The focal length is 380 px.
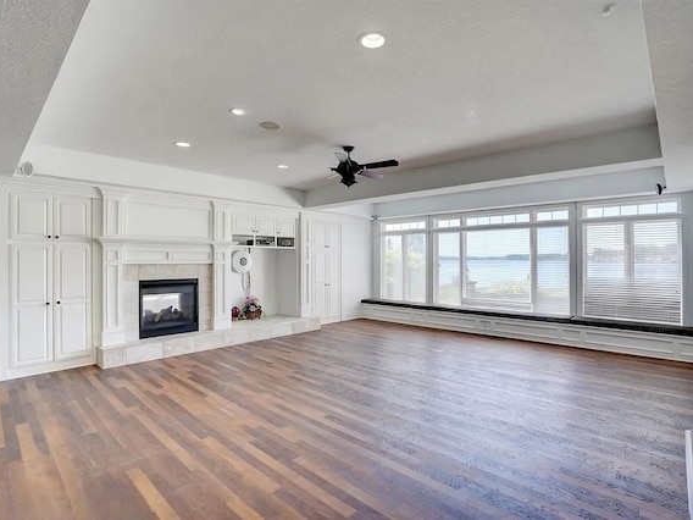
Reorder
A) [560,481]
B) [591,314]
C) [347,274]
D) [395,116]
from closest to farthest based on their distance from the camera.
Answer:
[560,481]
[395,116]
[591,314]
[347,274]

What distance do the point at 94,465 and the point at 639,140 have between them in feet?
18.5

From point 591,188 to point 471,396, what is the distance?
4.20 meters

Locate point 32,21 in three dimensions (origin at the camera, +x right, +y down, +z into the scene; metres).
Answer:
(-1.32, -1.00, 1.60)

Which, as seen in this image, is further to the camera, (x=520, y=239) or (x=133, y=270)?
(x=520, y=239)

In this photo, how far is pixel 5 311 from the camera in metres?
4.57

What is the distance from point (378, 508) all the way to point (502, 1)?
2.89 meters

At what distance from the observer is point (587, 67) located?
9.07 feet

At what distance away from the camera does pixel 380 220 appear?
942 centimetres

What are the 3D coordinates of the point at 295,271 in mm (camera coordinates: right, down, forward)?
(-1036, 237, 7829)

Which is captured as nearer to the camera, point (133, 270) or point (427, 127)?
point (427, 127)

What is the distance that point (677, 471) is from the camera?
258cm

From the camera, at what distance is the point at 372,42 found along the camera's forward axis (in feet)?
8.03

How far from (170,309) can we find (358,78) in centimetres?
481

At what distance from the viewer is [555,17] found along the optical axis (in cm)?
220

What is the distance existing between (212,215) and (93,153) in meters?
1.93

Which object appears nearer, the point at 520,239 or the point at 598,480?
the point at 598,480

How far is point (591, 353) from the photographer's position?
5915 millimetres

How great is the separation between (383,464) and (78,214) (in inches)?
195

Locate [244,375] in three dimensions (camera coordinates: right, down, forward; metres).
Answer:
(-1.27, 1.44, 4.77)

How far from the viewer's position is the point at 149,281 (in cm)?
581

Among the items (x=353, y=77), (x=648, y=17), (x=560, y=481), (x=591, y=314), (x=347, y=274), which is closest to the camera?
(x=648, y=17)

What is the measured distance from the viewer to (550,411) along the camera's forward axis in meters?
3.63
